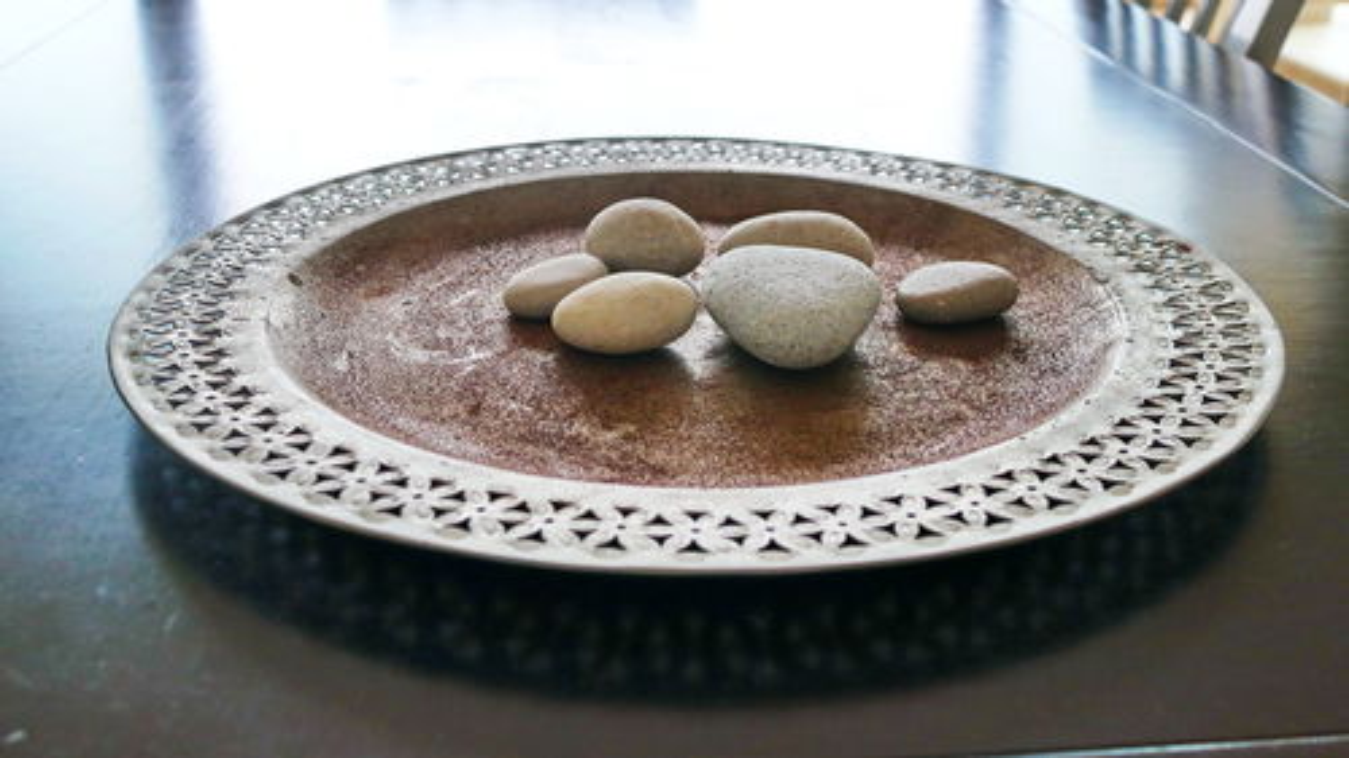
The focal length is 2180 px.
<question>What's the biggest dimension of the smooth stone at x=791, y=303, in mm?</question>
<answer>About 56 millimeters</answer>
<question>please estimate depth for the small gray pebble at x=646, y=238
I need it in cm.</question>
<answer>About 77.9 centimeters</answer>
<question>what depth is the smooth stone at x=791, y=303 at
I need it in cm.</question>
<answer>About 69.6 centimeters</answer>
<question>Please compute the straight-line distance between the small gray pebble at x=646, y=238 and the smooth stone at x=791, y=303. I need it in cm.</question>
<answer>About 10.0 centimeters</answer>
